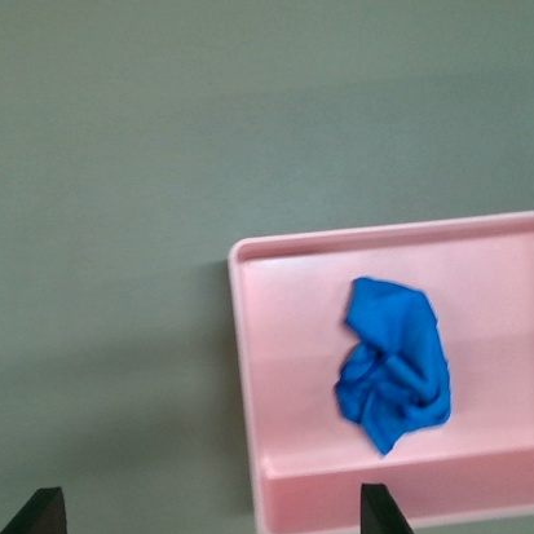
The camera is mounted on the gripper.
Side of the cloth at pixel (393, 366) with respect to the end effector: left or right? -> right
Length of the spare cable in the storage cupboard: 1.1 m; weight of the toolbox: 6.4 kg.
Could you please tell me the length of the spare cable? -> 1.1 m
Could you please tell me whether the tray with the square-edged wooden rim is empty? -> The tray actually has a smooth pink rim rather than a wooden one, and it isn't empty.
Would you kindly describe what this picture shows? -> A crumpled blue cloth lies in a shallow pink tray on a grey-green surface, with the dark tips of a gripper at the bottom edge.
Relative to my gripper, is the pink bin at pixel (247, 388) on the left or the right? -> right
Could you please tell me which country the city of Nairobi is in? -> Kenya
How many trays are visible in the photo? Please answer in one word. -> One
